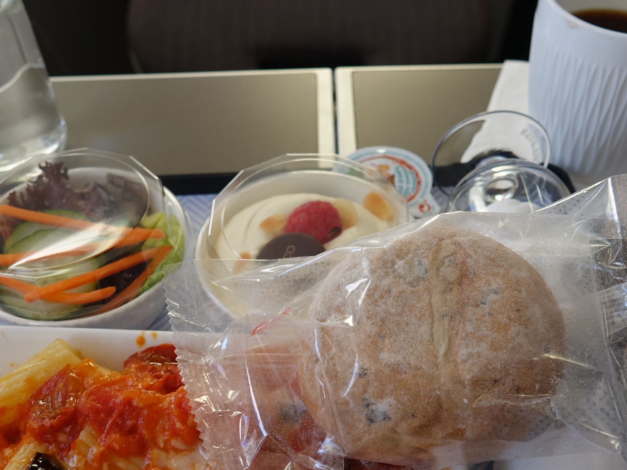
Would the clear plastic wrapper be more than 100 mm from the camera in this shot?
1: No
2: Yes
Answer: 2
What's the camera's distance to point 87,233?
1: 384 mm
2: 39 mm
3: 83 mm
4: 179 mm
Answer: 1
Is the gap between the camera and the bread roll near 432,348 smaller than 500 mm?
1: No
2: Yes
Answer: 2
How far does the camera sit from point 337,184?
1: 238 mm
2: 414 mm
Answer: 2
